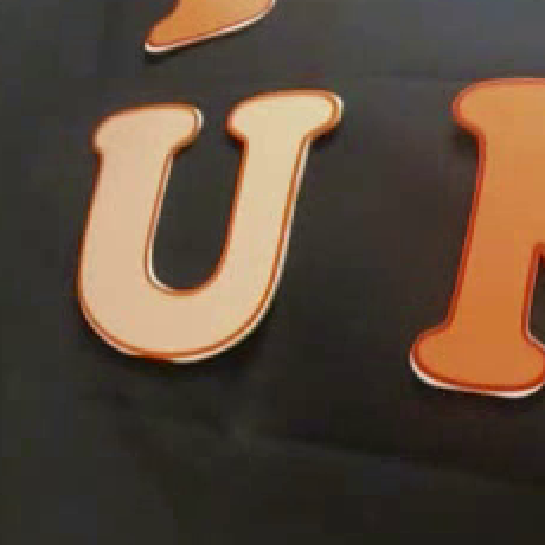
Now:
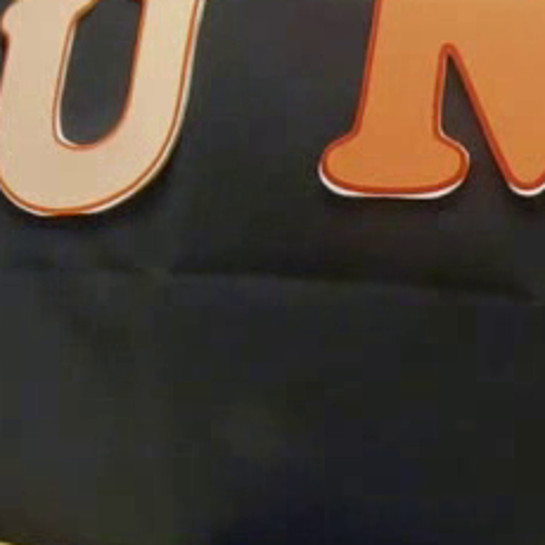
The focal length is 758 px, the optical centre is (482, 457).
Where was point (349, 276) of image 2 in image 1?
[429, 455]
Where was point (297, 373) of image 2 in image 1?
[371, 539]
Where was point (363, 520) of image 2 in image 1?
out of view
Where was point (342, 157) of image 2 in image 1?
[433, 347]
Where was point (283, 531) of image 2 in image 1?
out of view
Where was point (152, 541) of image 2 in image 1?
out of view
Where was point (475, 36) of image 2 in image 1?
out of view
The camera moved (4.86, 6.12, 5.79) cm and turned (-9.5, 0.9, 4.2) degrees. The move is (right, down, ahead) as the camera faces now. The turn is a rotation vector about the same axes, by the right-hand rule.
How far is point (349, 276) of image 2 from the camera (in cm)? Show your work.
Match in image 1: (429, 455)
Lens distortion: too large to triangulate
Estimated depth: about 60.7 cm
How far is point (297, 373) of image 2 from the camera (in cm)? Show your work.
Match in image 1: (371, 539)
Lens distortion: too large to triangulate
Estimated depth: about 63.9 cm
